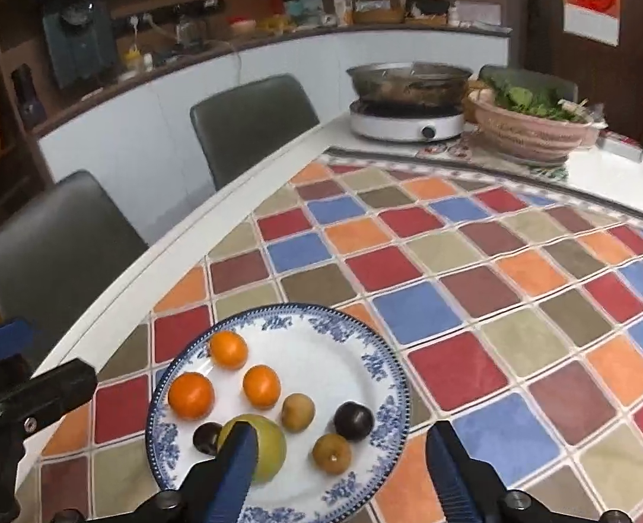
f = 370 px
Depth to point 312,76, please.
A) 1.61m
B) 2.34m
C) 1.10m
D) 3.41m
Answer:
A)
Assess if point 75,83 is at a larger distance from the camera than point 197,246.
A) No
B) Yes
Answer:
B)
What distance is point 147,423 from the camera at?
A) 0.17m
B) 0.12m
C) 0.40m
D) 0.26m
Answer:
D)
How far away from the viewer does point 95,97 sit?
A) 0.80m
B) 1.69m
Answer:
A)
Distance of point 312,76 relative to point 197,246?
A) 2.39m
B) 1.41m
C) 0.84m
Answer:
B)
